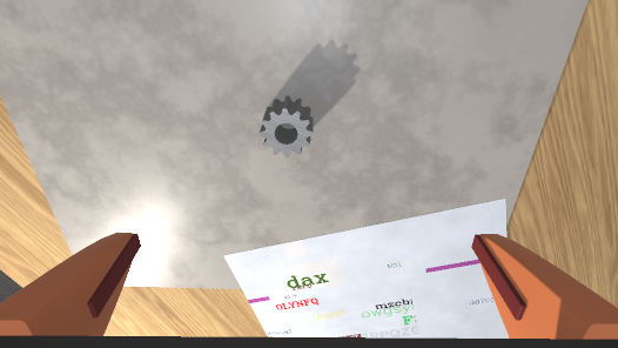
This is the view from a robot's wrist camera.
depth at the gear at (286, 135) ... 21.3 cm.
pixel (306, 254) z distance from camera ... 27.6 cm.
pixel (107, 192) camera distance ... 25.0 cm.
